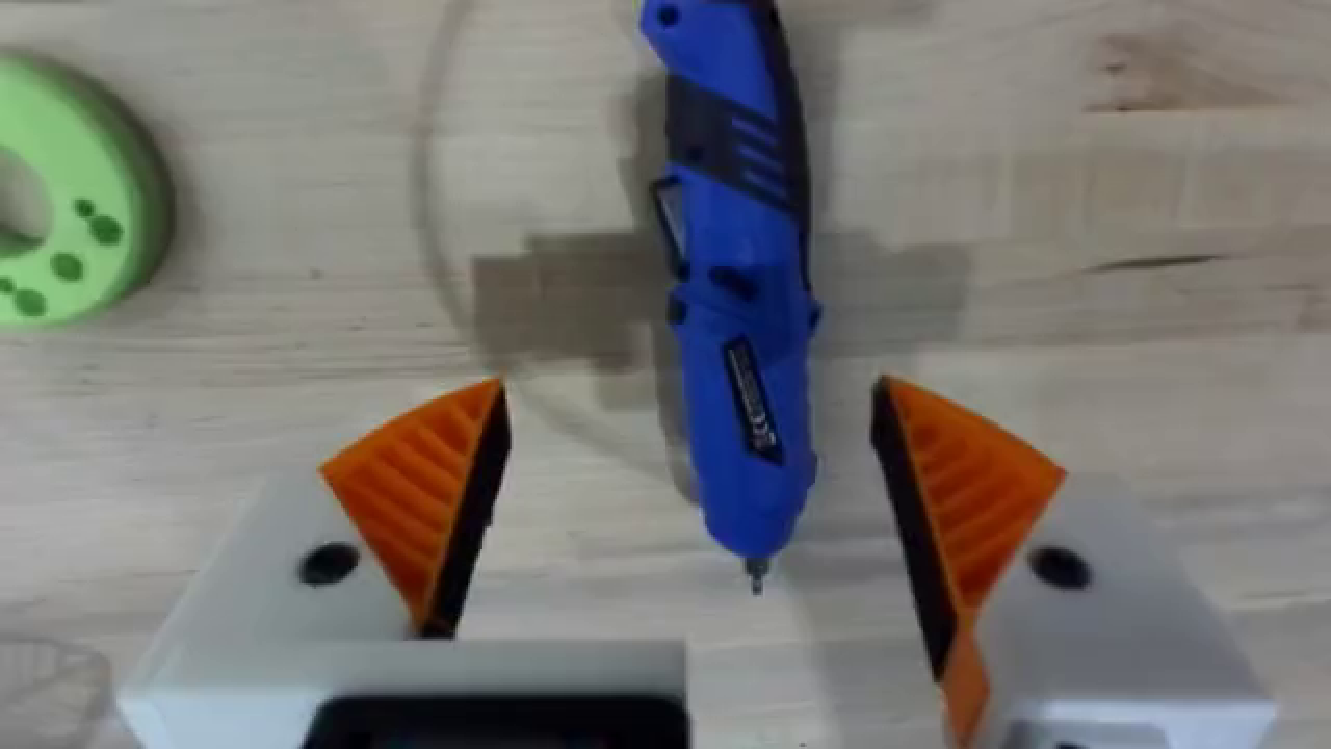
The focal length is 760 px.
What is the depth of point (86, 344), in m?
0.283
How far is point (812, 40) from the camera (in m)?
0.264
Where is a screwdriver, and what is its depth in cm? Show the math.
Location: (728, 273)
Opposite edges: (670, 298), (809, 287)
Apparent size = √((809 − 670)² + (298 − 287)²) = 139 px
Real size ≈ 4.8 cm
Depth = focal length × real size ÷ apparent size = 760 × 4.8 ÷ 139 = 26.2 cm
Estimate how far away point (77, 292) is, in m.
0.256
